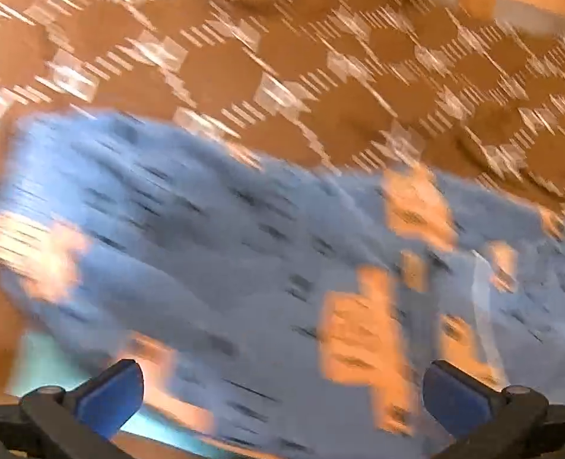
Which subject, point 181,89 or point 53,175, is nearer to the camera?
point 53,175

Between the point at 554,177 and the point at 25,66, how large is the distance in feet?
1.329

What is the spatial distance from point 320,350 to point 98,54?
0.239 meters

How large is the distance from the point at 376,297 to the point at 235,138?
0.461 feet

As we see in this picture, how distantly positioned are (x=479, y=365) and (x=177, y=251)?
0.583ft

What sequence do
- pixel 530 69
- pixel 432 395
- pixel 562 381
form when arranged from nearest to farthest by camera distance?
pixel 432 395 → pixel 562 381 → pixel 530 69

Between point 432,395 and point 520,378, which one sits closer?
point 432,395

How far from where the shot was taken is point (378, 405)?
20.0 centimetres

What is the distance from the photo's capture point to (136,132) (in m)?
0.236

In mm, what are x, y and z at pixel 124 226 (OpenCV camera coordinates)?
(-81, -2, 215)

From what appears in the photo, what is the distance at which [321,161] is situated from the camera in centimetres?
32.0

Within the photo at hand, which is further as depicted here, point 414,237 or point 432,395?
point 414,237

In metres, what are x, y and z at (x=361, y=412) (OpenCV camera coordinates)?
(0.038, 0.088, 0.197)

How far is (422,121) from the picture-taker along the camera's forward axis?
0.348m

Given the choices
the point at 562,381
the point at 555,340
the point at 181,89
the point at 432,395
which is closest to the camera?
the point at 432,395

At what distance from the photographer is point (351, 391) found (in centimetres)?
20.5

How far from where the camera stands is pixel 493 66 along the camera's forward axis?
444 millimetres

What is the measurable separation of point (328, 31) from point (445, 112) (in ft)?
0.447

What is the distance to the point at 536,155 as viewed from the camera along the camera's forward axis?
13.13 inches

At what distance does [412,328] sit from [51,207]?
0.203 meters

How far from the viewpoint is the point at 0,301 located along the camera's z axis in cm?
15.9

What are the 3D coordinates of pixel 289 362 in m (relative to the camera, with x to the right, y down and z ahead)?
(0.003, 0.067, 0.214)

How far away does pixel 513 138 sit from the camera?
1.153ft
